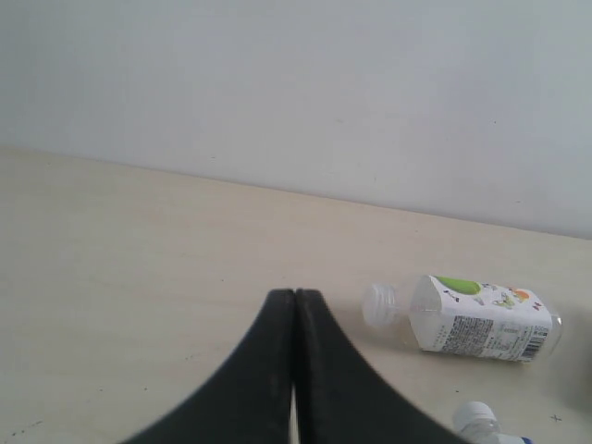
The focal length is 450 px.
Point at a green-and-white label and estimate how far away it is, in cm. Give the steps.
Location: (482, 319)
Opposite edges: (483, 356), (493, 284)
Span in pixels = sqrt((493 - 483)**2 + (356 - 284)**2) = 73 px
Actual span ~ 6.9 cm
Depth = focal length * actual span / span in pixels = 450 * 6.9 / 73 = 42.5 cm
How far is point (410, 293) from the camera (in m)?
0.524
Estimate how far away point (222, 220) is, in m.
0.584
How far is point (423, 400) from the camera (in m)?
0.386
